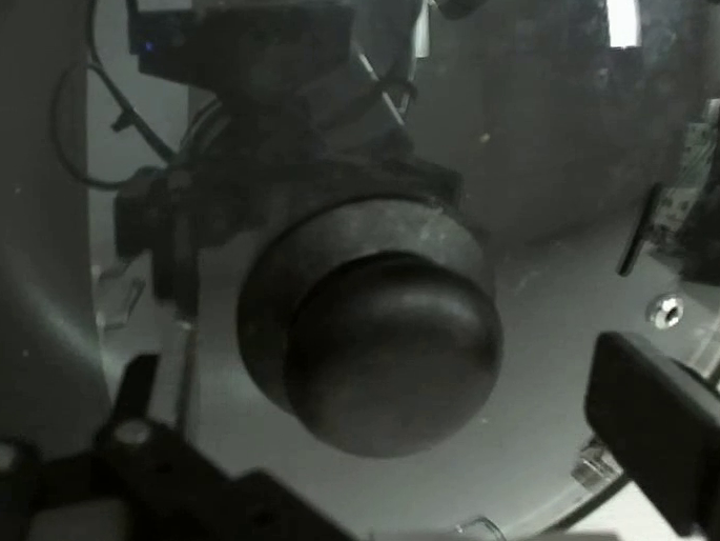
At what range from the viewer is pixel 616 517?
1.432 ft

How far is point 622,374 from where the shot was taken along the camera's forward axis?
6.31 inches

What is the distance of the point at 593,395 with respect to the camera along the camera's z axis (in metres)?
0.173

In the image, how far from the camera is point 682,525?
0.143m

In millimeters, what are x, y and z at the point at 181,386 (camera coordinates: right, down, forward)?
(-31, 20, 131)

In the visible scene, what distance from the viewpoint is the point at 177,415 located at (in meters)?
0.124

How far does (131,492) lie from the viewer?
0.338 ft

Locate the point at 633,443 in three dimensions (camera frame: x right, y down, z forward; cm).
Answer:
(5.1, 3.3, 15.5)

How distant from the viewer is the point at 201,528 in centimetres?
9.0

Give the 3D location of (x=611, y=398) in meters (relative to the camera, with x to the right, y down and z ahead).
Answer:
(0.050, 0.026, 0.164)

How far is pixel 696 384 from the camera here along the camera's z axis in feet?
0.477

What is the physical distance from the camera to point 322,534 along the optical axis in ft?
0.300
